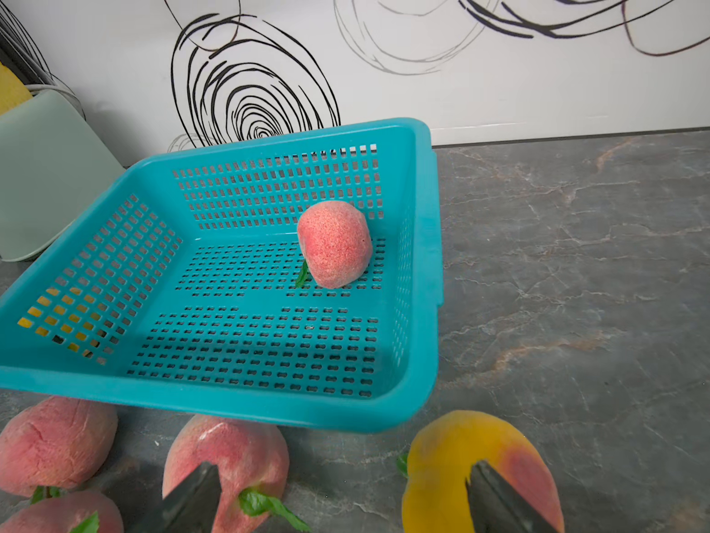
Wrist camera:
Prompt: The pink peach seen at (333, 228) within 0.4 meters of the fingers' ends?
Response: Yes

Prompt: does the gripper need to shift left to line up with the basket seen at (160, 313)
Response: Yes

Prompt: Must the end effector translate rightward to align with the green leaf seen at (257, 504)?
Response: No

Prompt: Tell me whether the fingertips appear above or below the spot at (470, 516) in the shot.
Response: Above

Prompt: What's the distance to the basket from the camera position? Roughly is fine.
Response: 0.35 meters

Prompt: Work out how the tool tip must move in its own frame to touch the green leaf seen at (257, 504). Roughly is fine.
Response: 0.05 meters left; 0.11 meters down; 0.04 meters forward

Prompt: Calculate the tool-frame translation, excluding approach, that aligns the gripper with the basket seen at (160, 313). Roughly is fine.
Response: 0.21 meters left; 0.11 meters down

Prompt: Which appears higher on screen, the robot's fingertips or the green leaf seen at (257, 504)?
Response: The robot's fingertips

